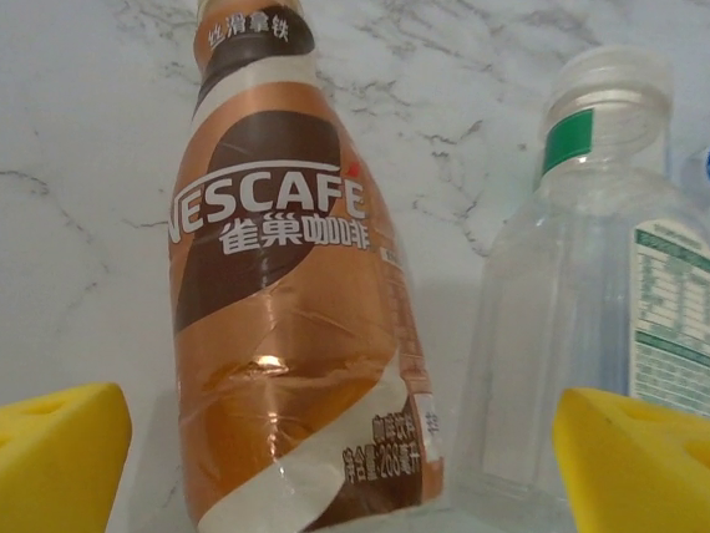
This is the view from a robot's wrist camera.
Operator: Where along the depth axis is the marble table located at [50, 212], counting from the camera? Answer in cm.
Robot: 13.8
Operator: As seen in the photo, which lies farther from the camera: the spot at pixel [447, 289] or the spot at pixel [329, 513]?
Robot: spot at pixel [447, 289]
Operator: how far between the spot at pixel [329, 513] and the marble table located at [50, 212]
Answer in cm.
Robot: 11.6
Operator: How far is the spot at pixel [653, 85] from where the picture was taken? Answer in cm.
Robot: 16.7
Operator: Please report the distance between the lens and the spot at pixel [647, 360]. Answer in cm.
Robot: 12.2
